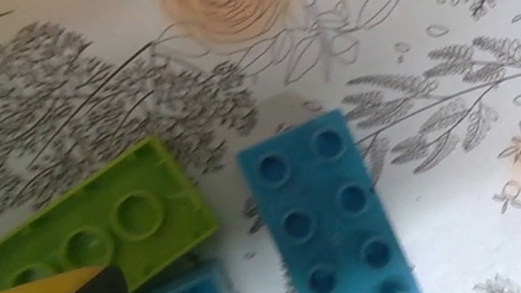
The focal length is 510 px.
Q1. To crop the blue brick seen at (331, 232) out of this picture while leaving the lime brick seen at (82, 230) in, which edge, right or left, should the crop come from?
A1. right

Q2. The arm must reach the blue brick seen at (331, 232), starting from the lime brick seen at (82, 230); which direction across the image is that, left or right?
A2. right

